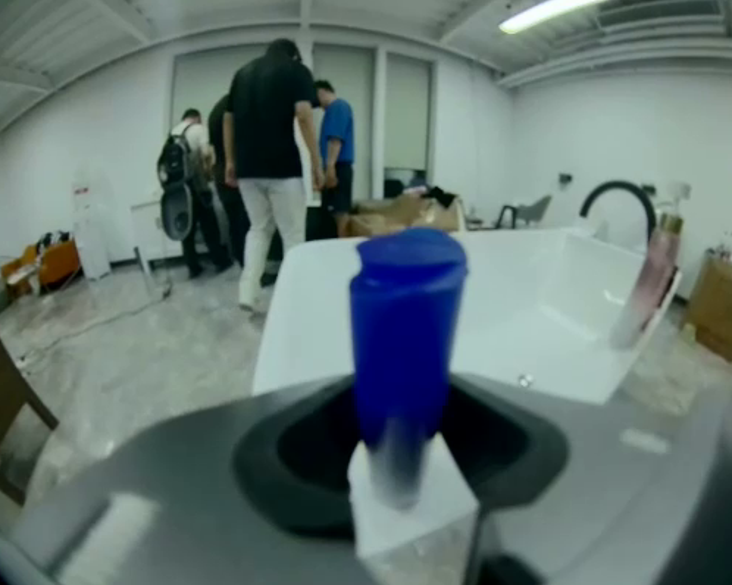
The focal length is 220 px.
Query: Point to the tub, then give the depth in m.
Result: (541, 316), 0.950 m
Query: please estimate depth for the point at (469, 108)
In m, please.
Result: Its depth is about 2.378 m.
